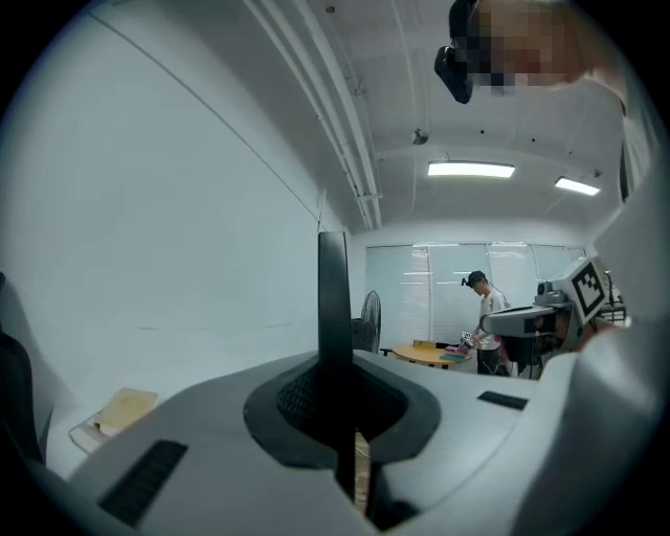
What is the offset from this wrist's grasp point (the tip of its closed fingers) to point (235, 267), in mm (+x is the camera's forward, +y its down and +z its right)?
(650, -58, -536)

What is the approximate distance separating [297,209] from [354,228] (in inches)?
71.13

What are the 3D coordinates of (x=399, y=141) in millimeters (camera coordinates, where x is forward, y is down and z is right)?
(1989, -1988, 1012)

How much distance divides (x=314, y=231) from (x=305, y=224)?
0.619ft

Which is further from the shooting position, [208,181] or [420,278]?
[420,278]

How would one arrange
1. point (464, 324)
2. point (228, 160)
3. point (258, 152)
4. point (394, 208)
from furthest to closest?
point (394, 208) → point (464, 324) → point (258, 152) → point (228, 160)

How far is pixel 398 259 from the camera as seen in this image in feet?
8.472

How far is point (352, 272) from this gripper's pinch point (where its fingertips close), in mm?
2668

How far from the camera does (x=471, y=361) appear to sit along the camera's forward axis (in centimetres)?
165.4

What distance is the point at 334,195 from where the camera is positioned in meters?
2.182

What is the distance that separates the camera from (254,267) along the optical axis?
35.03 inches

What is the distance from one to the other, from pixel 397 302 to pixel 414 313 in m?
0.321

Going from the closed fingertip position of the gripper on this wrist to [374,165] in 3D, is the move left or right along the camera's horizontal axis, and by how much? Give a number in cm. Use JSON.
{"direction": "right", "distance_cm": 51.6}

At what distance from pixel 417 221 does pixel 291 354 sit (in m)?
2.791

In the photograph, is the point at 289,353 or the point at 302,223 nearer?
the point at 289,353

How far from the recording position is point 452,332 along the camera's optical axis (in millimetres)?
1994

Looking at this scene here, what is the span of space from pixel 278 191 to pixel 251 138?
412 mm

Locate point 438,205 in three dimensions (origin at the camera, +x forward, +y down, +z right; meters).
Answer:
(2.505, -1.158, 1.903)

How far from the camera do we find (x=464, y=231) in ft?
7.435

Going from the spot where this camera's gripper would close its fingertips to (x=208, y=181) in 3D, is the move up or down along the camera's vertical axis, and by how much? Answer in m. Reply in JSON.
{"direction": "up", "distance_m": 0.470}

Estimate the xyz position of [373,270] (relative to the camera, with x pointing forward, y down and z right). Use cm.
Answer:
(267.8, 3.8, 66.2)

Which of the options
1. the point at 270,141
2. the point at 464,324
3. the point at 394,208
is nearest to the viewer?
the point at 270,141

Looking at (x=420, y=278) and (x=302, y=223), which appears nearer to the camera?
(x=302, y=223)

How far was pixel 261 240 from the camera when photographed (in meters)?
0.936

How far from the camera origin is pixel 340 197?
244.4cm

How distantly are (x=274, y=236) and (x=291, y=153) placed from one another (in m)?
0.835

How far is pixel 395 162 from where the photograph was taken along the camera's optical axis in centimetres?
234.1
